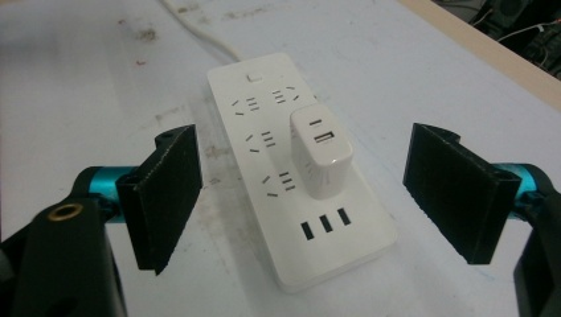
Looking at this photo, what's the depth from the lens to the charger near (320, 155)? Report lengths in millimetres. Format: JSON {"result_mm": 176}
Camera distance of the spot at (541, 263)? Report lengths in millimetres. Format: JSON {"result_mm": 63}
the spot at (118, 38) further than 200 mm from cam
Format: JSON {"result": true}
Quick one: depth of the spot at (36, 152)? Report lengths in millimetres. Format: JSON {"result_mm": 267}
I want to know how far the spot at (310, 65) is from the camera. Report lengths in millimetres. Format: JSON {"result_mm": 334}
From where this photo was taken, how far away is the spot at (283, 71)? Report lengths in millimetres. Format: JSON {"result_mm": 282}
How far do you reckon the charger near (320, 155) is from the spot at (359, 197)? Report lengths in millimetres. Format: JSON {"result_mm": 54}
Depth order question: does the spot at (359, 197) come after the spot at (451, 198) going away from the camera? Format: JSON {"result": true}
